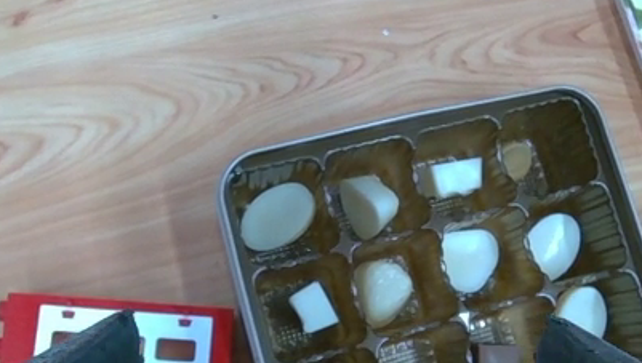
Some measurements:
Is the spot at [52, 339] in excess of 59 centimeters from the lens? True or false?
false
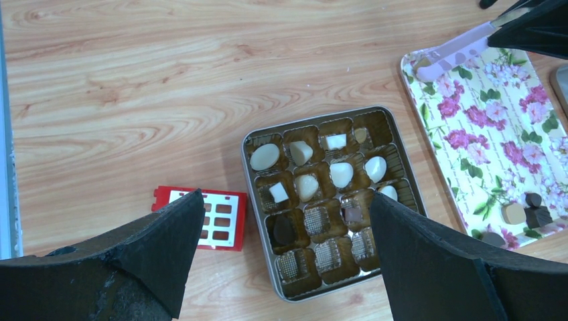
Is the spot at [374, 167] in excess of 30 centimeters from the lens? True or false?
true
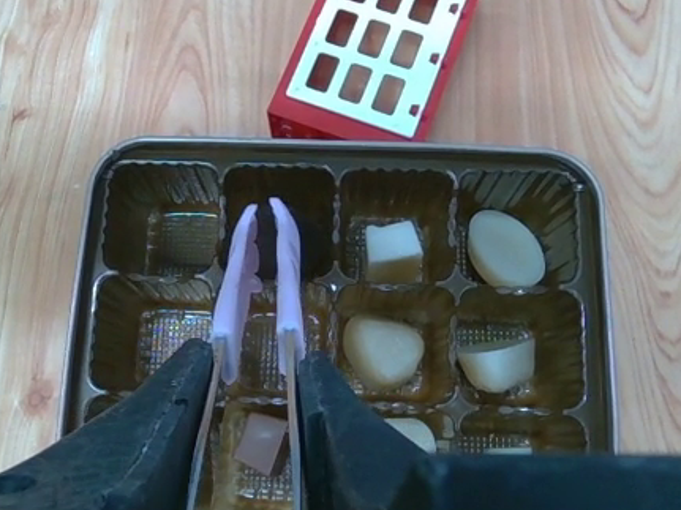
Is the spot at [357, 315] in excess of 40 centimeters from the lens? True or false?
false
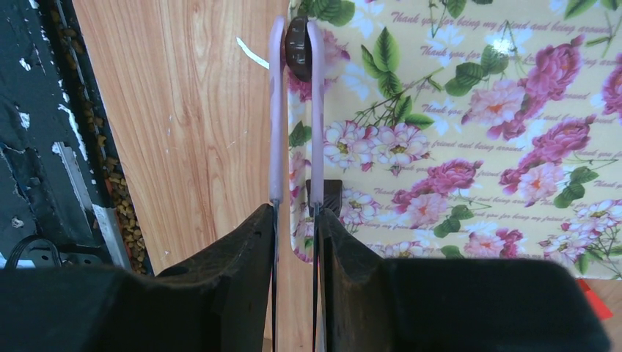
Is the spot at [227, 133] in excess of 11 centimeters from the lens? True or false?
true
